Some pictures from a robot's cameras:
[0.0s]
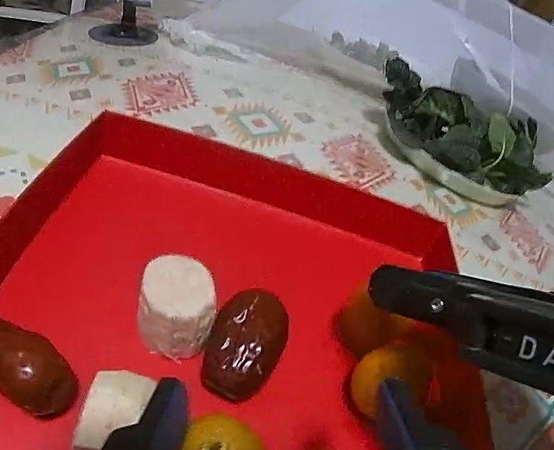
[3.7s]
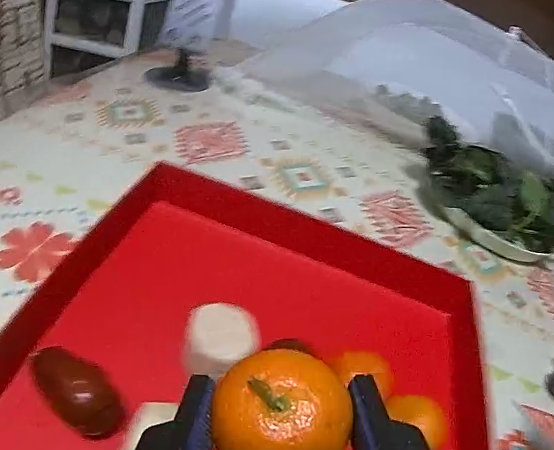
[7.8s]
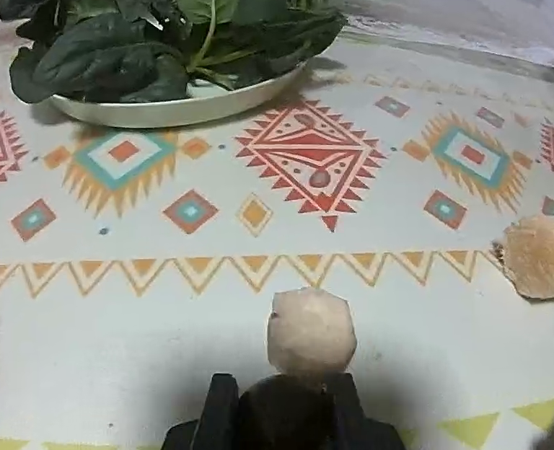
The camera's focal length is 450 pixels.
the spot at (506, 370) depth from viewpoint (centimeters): 13.8
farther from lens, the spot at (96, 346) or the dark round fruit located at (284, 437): spot at (96, 346)
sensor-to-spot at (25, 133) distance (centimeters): 21.9
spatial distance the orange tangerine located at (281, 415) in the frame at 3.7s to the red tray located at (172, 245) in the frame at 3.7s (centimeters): 19.8
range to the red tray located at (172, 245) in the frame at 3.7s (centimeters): 27.8
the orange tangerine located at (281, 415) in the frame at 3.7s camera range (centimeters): 9.4
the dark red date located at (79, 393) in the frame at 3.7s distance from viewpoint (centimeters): 15.5
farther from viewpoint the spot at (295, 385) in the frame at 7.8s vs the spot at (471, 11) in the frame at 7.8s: spot at (471, 11) in the frame at 7.8s
